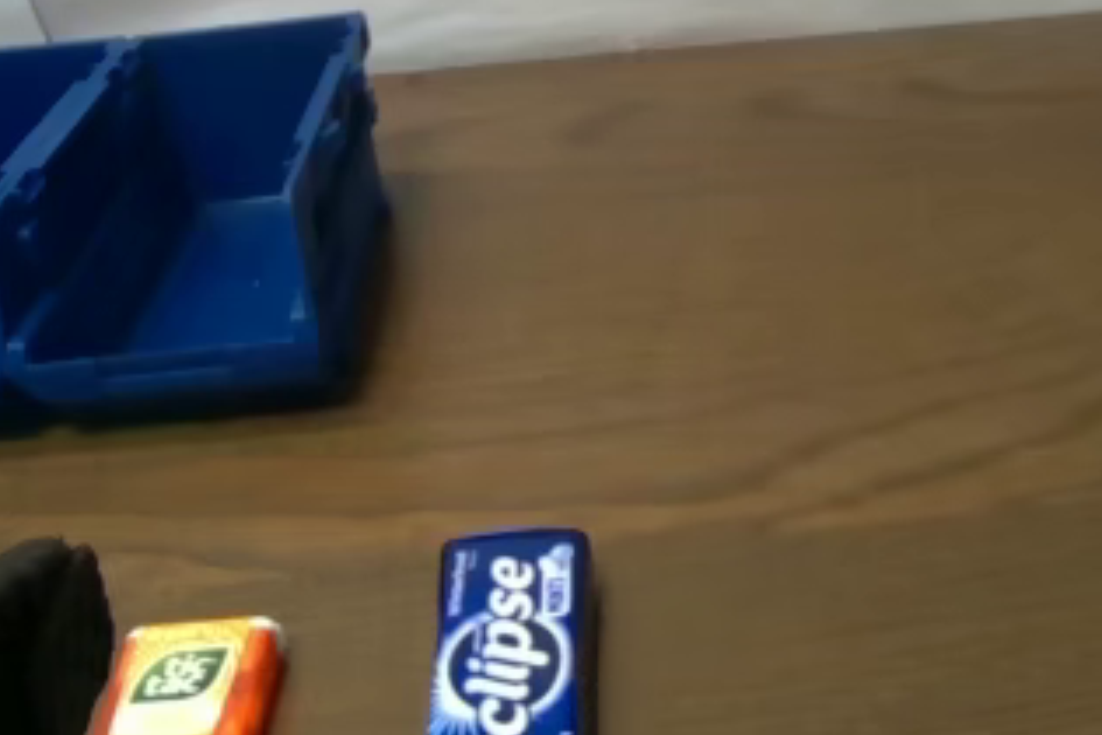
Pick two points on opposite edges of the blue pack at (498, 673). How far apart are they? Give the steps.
True span ≈ 3.6 cm
Endpoints: (435, 673), (592, 673)
Span in pixels = 592 - 435 = 157 px
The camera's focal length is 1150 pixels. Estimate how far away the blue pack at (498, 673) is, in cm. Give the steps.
Depth = focal length × true span / span in pixels = 1150 × 3.6 / 157 = 26.4 cm
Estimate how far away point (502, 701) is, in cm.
25.3
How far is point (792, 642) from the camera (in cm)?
29.1
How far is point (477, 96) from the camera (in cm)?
58.1
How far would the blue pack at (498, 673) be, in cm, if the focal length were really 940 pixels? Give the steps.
Depth = focal length × true span / span in pixels = 940 × 3.6 / 157 = 21.6 cm
